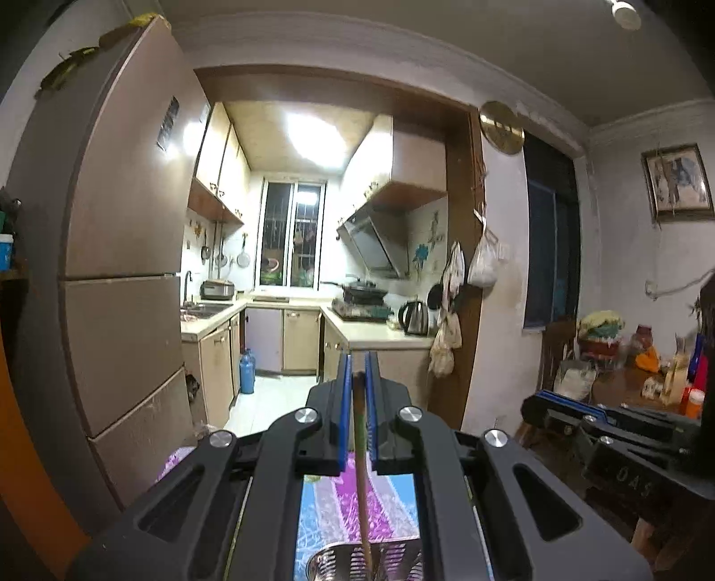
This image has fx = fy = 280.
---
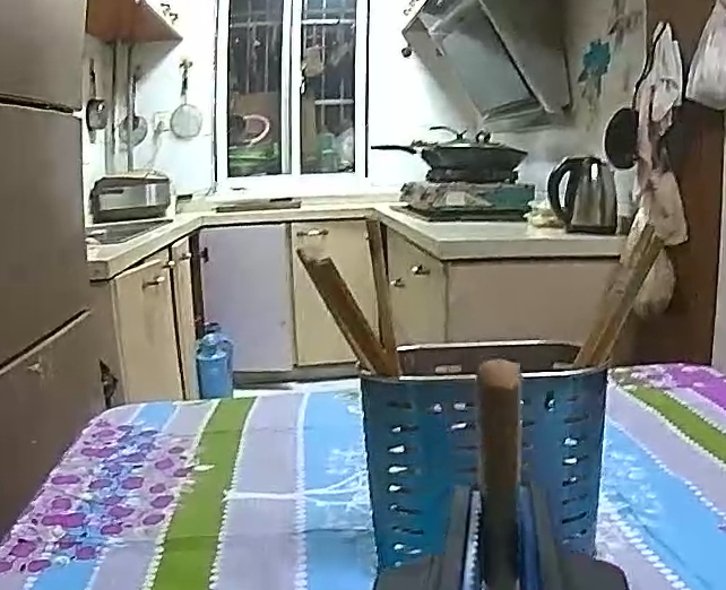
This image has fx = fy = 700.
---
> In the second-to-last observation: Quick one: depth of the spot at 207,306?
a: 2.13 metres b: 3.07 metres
a: 2.13 metres
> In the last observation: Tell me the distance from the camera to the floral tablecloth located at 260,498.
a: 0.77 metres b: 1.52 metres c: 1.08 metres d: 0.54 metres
d: 0.54 metres
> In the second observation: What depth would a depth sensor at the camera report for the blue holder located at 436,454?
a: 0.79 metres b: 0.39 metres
b: 0.39 metres
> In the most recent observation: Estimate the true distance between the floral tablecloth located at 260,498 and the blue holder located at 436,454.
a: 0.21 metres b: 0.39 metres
a: 0.21 metres
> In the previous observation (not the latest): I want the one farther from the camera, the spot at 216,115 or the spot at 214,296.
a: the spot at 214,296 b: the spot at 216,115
a: the spot at 214,296
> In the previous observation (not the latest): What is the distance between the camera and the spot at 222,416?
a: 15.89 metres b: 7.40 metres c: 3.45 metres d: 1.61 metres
d: 1.61 metres
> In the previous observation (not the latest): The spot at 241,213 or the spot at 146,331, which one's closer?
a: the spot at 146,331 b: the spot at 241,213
a: the spot at 146,331
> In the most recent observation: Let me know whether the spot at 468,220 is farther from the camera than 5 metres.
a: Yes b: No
b: No
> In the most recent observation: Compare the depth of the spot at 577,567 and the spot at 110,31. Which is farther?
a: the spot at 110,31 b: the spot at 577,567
a: the spot at 110,31
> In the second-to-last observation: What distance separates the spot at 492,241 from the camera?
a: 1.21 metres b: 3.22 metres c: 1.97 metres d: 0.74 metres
a: 1.21 metres
